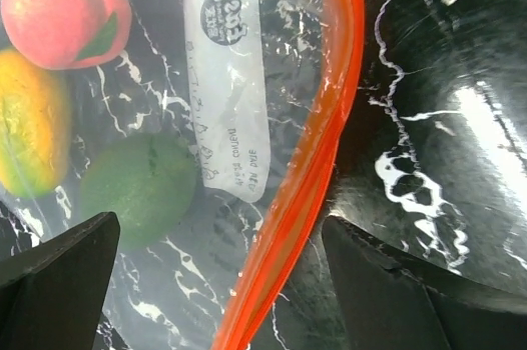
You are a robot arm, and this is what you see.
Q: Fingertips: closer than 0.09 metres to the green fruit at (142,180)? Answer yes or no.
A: No.
